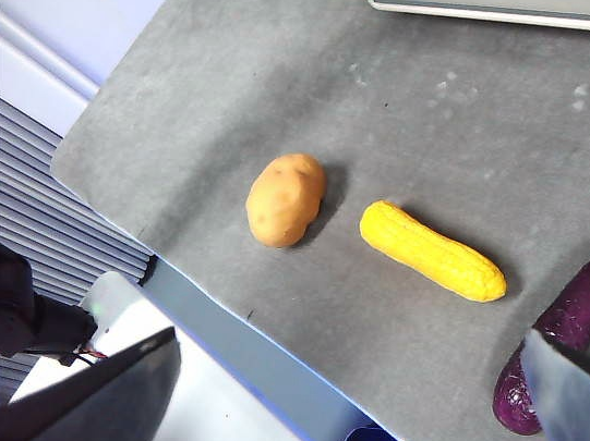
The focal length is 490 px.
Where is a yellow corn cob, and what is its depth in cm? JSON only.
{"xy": [443, 259], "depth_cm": 35.4}
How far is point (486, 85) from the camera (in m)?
0.44
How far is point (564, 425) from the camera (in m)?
0.11
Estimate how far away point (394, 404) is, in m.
0.36
